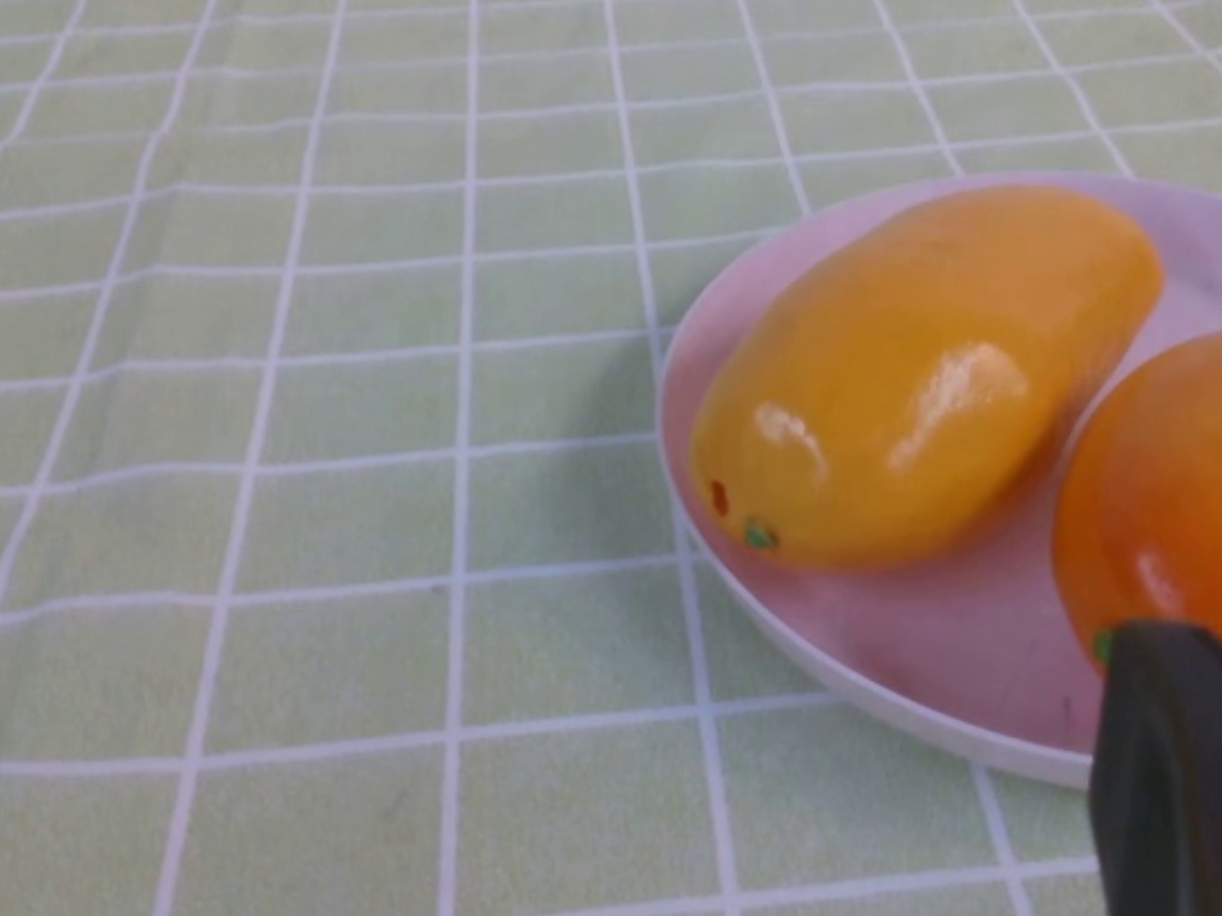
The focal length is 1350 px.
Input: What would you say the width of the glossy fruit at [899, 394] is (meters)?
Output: A gripper closing on the glossy fruit at [899, 394] needs an opening of about 0.061 m.
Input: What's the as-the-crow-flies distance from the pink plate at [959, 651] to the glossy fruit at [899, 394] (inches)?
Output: From the pink plate at [959, 651] to the glossy fruit at [899, 394] it is 2.2 in.
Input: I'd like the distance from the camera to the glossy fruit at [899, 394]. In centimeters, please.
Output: The distance from the camera to the glossy fruit at [899, 394] is 24.7 cm.
